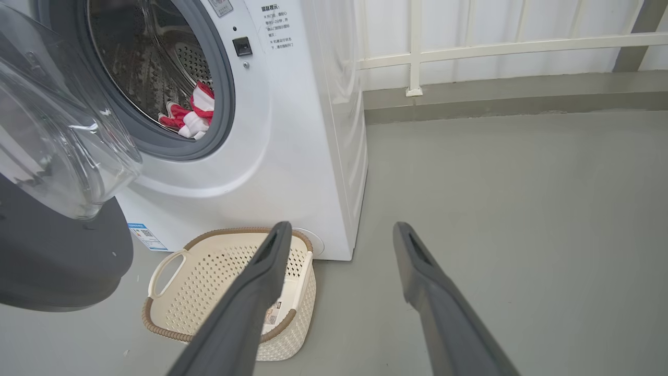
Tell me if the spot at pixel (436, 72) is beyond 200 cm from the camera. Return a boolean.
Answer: False
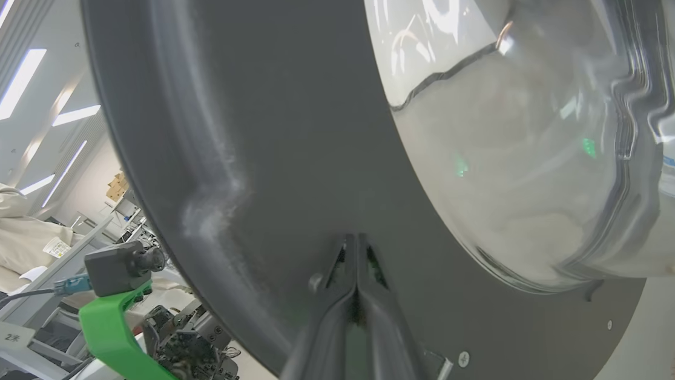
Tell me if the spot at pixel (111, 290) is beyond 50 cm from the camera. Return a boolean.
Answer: False
